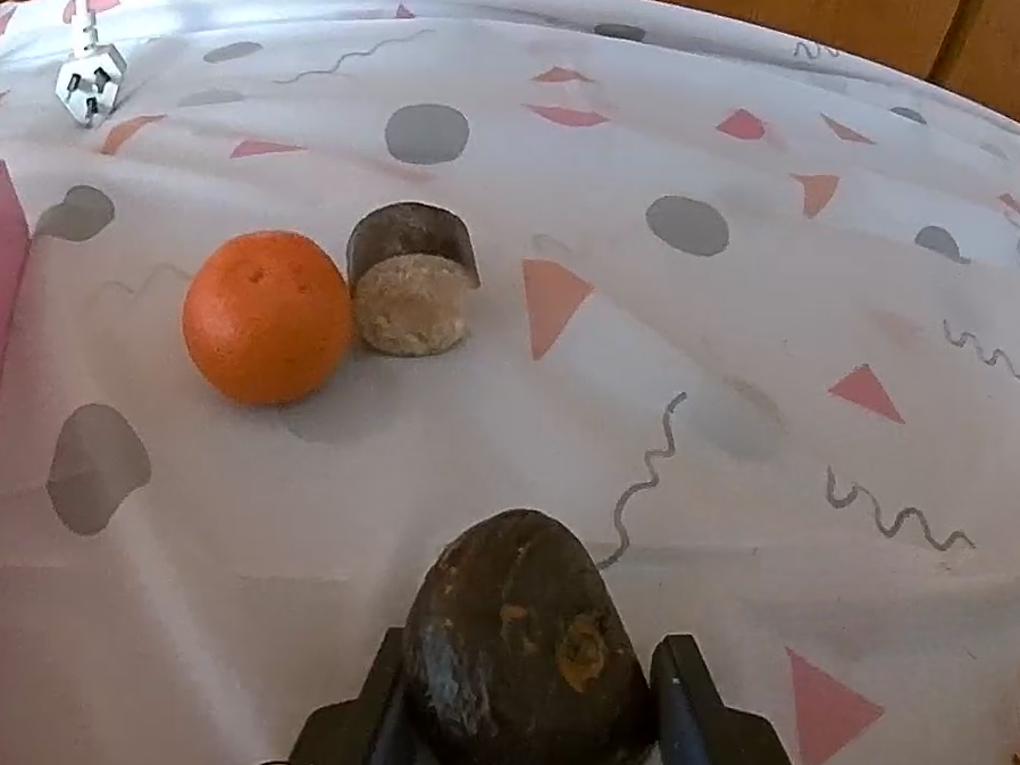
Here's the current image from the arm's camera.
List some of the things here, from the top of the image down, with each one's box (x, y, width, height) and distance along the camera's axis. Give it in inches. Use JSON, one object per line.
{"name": "brown mushroom", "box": [348, 202, 131, 155], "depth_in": 6.1}
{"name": "orange fruit", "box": [182, 231, 171, 174], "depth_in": 5.4}

